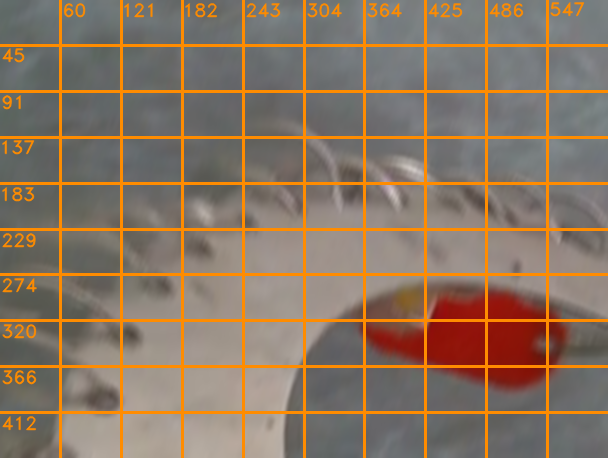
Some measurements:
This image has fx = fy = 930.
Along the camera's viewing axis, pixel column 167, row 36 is 25.7 centimeters out.
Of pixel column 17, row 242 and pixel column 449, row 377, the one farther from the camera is pixel column 449, row 377.
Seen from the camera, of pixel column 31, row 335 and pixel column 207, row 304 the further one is pixel column 31, row 335.
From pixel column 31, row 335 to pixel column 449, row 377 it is 14.7 centimeters.
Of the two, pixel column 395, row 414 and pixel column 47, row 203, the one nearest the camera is pixel column 47, row 203.
